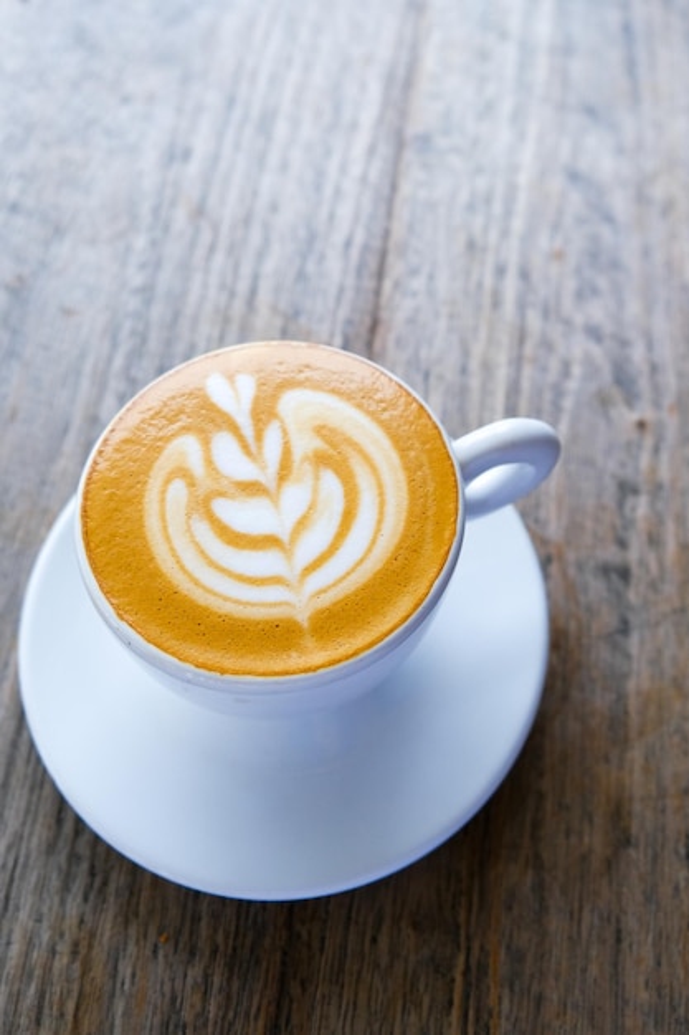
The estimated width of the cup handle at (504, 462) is 2.9 cm.
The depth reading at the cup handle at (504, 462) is 45.2 cm.
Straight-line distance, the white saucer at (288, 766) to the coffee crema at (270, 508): 7.5 cm.
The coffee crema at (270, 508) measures 9.8 cm across.
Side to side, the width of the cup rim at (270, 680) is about 9.4 cm.
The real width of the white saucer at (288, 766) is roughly 13.7 cm.
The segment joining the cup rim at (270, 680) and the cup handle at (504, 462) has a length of 9.3 cm.
